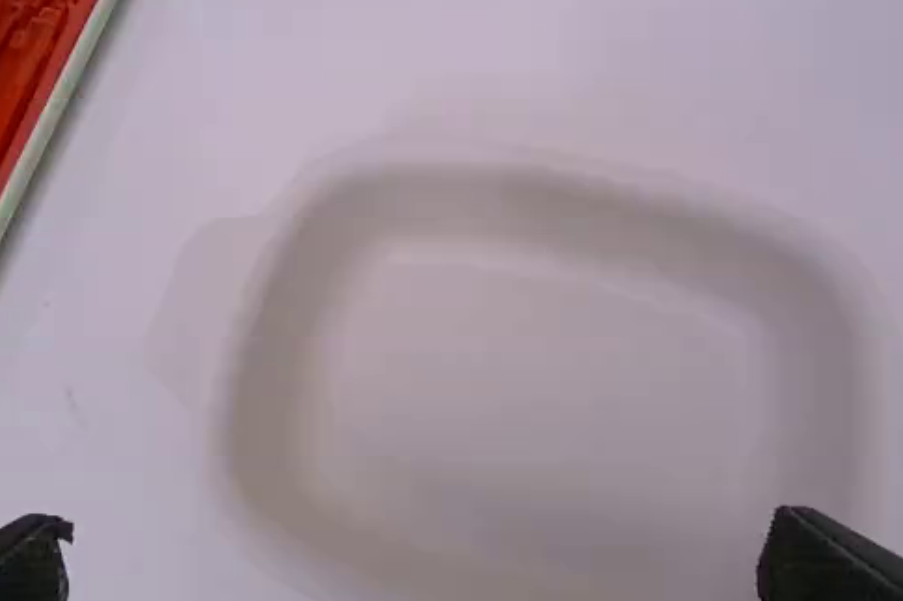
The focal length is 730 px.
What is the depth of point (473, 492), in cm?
23.8
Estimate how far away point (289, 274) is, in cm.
24.2
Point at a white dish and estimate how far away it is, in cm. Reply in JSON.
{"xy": [537, 387], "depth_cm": 24.6}
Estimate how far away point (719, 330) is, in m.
0.244
